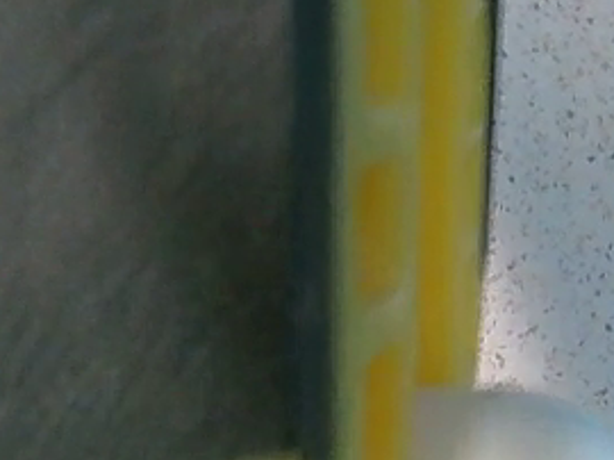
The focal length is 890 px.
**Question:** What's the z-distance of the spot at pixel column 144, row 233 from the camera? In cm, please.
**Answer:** around 3.6 cm

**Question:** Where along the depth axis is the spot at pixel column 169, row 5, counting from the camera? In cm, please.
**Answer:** around 3.5 cm

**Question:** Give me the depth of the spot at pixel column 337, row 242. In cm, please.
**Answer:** around 4.0 cm

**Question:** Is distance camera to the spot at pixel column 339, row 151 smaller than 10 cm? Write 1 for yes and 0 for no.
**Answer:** 1

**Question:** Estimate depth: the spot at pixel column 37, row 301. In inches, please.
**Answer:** around 1.5 in

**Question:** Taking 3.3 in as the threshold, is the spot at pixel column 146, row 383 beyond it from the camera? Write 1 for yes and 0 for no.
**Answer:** 0

